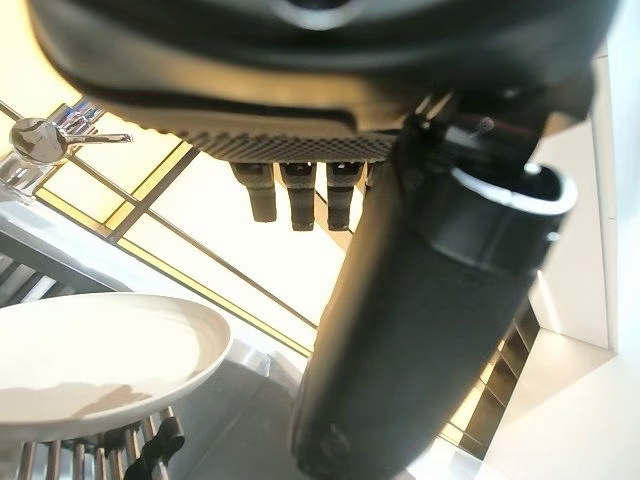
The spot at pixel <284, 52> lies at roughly 1.7 in from the camera.
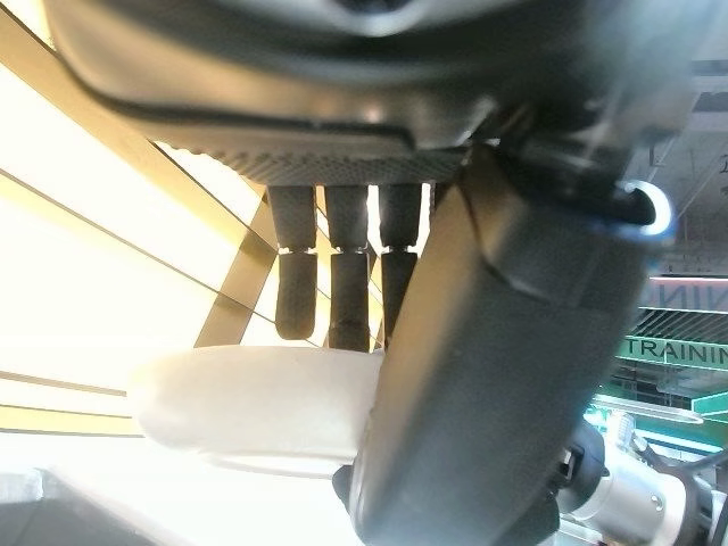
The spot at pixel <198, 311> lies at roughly 29.0 in from the camera.
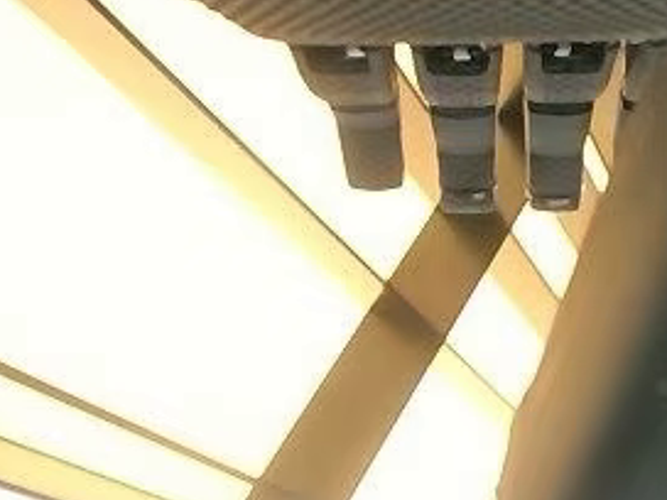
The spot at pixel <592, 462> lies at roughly 2.3 in from the camera.
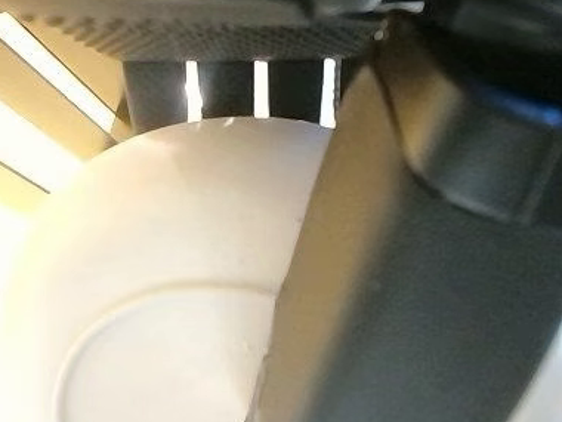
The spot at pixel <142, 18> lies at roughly 2.6 in from the camera.
